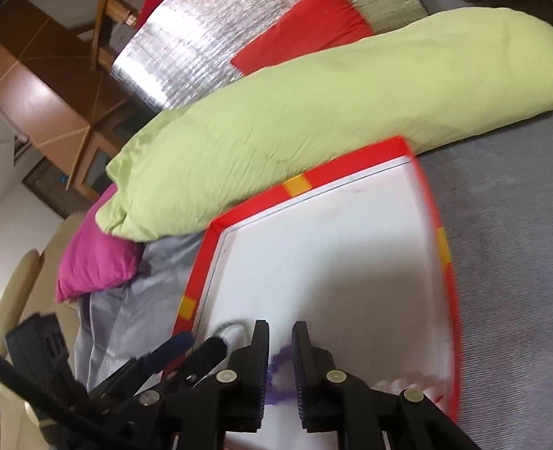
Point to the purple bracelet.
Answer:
(278,377)

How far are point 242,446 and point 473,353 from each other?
0.176 meters

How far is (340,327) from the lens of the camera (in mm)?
158

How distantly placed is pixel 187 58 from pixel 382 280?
0.921 m

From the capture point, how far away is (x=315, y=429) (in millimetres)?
56

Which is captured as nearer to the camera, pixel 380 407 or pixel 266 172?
pixel 380 407

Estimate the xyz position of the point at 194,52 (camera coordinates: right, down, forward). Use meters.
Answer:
(-0.275, -0.608, 0.692)

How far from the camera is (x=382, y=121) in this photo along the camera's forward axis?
19.6 cm

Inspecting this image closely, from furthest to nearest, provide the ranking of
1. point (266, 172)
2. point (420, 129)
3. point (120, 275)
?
point (120, 275) → point (266, 172) → point (420, 129)

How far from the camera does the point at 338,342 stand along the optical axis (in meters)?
0.151

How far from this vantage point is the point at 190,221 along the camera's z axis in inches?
14.35

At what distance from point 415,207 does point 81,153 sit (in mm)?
1114

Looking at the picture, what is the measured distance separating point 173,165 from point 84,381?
2.271 ft

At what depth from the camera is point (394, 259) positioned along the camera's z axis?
0.164 m

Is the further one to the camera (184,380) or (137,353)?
(137,353)

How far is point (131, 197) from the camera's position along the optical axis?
0.385m

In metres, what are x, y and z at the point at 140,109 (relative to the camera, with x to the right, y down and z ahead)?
(-0.558, -0.506, 0.868)

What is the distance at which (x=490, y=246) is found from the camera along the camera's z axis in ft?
0.410

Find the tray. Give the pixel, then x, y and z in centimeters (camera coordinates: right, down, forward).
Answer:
(442,240), at (9.5, 0.5, 12.3)
